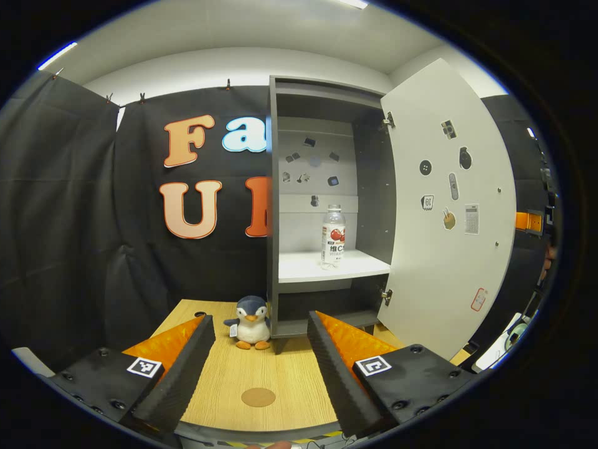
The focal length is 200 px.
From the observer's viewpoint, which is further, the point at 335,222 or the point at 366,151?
the point at 366,151

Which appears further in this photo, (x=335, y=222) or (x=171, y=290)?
(x=171, y=290)

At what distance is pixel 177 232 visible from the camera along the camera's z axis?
856mm

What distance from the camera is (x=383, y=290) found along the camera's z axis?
594 millimetres

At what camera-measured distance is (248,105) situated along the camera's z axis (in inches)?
35.19

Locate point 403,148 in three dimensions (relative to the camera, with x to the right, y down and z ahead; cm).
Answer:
(31.6, -24.6, 49.0)

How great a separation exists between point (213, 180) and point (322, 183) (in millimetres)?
505

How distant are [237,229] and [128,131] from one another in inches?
36.05

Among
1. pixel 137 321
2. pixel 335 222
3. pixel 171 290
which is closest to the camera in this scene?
pixel 335 222

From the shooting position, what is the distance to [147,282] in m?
0.80

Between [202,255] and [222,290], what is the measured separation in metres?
0.24

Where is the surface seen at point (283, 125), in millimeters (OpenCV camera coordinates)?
(-49, -469, 748)

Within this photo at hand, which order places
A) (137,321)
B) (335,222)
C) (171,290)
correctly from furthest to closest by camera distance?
(171,290), (137,321), (335,222)

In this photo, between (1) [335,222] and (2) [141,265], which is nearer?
(1) [335,222]

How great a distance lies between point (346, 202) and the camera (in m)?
0.82

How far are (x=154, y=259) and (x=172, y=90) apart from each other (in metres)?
1.17

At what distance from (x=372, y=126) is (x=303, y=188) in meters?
0.40

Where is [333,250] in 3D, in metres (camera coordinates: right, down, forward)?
(0.100, 0.082, 0.564)

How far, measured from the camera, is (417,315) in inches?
16.28

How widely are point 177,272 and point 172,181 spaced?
540mm

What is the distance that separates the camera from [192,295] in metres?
0.92

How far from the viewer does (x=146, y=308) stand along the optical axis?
75.7 cm

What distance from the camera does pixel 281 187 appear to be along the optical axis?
76.9 cm
